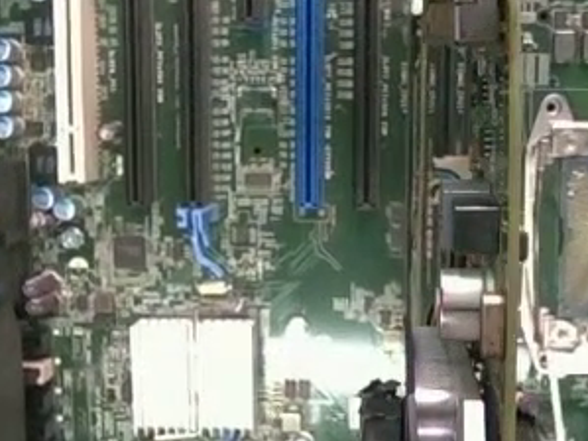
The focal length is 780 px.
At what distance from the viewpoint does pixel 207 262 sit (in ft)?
0.92

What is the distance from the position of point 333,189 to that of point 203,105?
5.5 cm

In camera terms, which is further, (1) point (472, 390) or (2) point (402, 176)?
(2) point (402, 176)

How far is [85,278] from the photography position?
30.0 cm

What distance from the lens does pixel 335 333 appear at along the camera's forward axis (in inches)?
11.45

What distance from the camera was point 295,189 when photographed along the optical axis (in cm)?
27.6

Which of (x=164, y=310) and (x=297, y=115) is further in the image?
(x=164, y=310)

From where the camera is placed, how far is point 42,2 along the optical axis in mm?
285

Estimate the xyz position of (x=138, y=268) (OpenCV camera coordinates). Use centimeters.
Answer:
(-5.6, 1.7, 29.6)

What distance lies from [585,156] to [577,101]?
2.0 cm

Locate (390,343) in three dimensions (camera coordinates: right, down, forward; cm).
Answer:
(3.6, 4.5, 28.8)

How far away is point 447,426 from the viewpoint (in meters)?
0.12

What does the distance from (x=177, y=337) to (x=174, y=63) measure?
99mm

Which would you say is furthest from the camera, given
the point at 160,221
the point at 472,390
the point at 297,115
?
the point at 160,221

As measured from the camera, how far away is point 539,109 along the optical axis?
0.877ft

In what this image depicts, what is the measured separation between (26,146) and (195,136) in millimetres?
63

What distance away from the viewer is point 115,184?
11.53 inches
